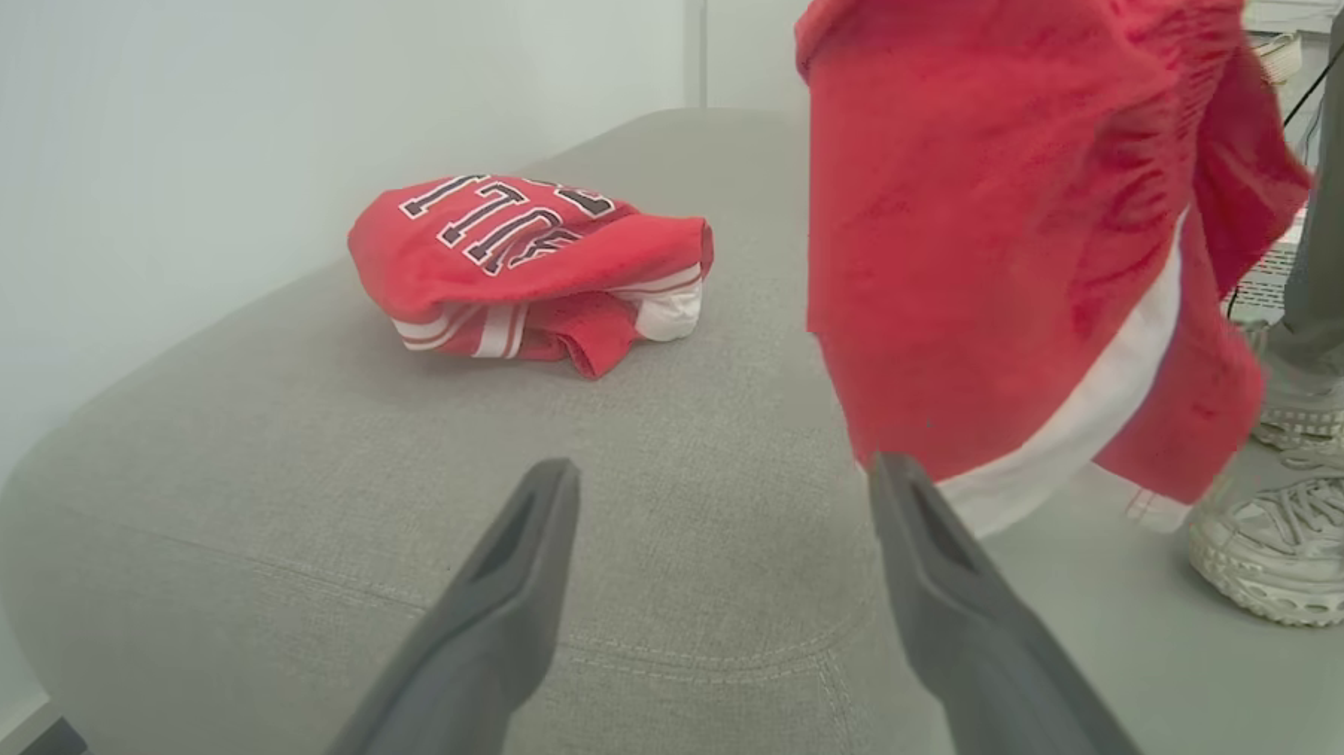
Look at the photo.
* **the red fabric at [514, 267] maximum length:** 19.0 centimeters
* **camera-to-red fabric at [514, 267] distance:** 40.7 centimeters
